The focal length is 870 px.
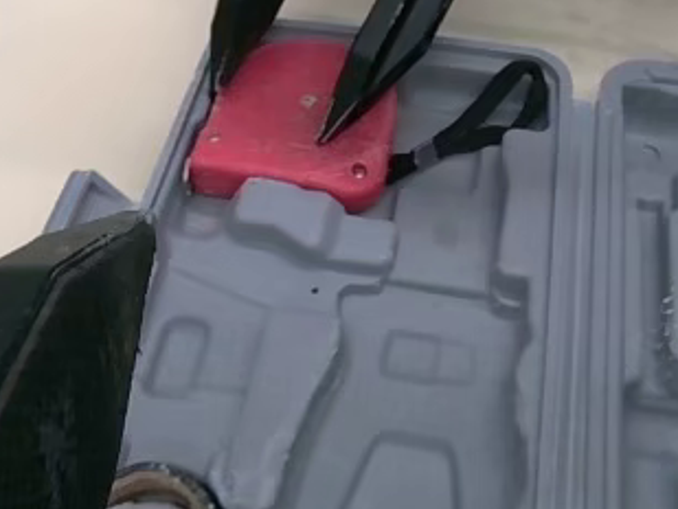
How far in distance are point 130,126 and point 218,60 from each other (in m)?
0.049

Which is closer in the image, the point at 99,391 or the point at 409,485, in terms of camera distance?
the point at 99,391

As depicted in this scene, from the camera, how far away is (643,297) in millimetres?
233

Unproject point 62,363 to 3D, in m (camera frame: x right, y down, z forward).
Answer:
(-0.023, 0.009, 0.074)

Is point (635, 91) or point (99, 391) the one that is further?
point (635, 91)

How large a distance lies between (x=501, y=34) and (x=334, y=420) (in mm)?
155

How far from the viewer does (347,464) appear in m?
0.221

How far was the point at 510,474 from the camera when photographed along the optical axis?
21.6 cm

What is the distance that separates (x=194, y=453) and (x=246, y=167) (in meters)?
0.081

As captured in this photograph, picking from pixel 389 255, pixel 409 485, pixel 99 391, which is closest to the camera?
pixel 99 391

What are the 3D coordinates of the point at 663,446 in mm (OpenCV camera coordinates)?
(80, 47, 215)

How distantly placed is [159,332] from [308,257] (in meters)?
0.046

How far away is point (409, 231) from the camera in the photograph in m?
0.256

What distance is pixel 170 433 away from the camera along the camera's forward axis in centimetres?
22.7

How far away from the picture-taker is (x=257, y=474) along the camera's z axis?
0.711 ft

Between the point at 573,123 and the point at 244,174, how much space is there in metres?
0.100

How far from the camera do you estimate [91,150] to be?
29.3 centimetres

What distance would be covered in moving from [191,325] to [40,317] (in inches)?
6.81

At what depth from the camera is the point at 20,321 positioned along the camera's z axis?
71mm

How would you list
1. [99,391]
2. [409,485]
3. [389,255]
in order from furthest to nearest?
[389,255] > [409,485] > [99,391]

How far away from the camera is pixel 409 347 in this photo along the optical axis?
0.779ft

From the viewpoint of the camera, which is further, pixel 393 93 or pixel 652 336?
pixel 393 93

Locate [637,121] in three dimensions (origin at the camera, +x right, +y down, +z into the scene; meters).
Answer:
(0.095, -0.042, 0.269)
